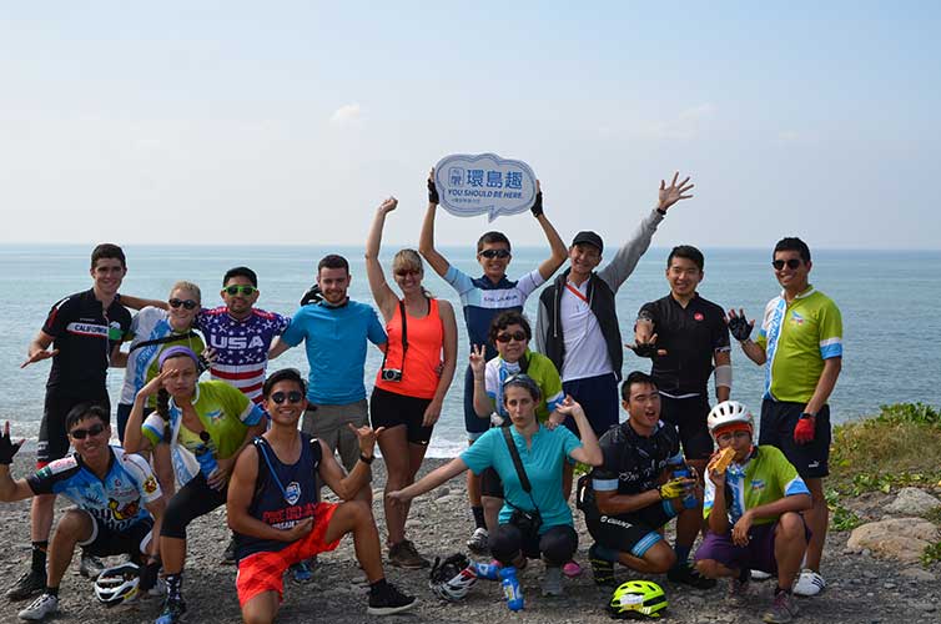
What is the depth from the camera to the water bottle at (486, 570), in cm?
702.7
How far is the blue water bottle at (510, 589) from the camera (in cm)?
678.9
